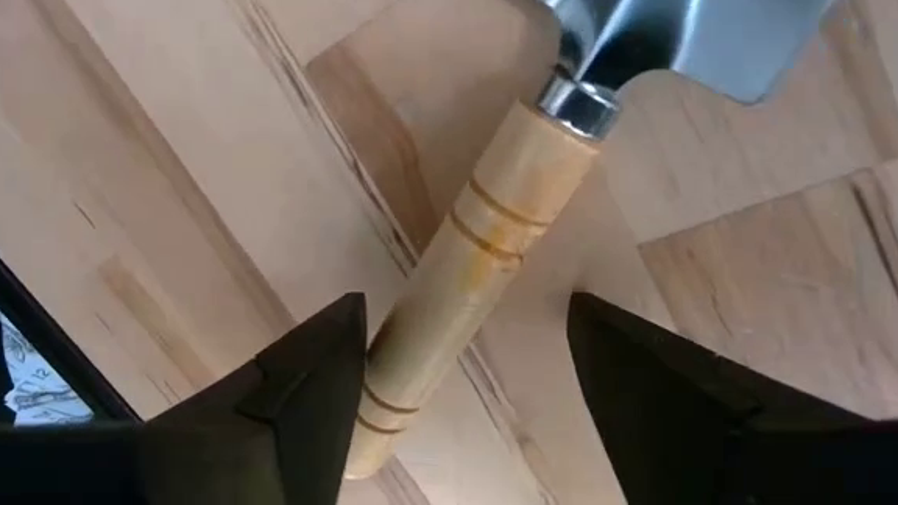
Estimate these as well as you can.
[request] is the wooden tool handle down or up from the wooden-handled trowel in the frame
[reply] down
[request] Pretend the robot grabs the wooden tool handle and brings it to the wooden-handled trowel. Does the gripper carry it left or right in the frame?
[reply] right
